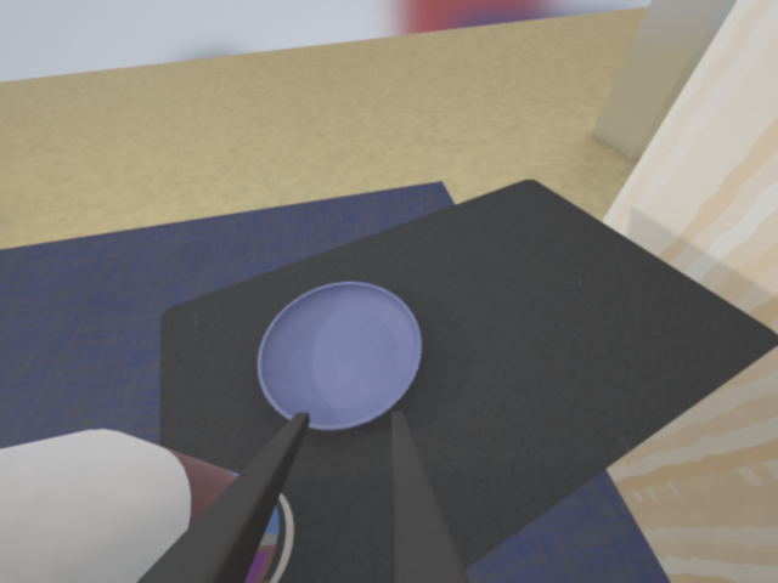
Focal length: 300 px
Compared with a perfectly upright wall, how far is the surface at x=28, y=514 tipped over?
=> 26°
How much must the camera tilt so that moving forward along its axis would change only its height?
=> 39°
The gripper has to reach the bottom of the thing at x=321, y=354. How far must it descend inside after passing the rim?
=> 2cm
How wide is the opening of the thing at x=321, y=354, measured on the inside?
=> 13cm
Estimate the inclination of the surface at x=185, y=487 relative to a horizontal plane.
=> 89°
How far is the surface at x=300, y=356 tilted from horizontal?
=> 0°
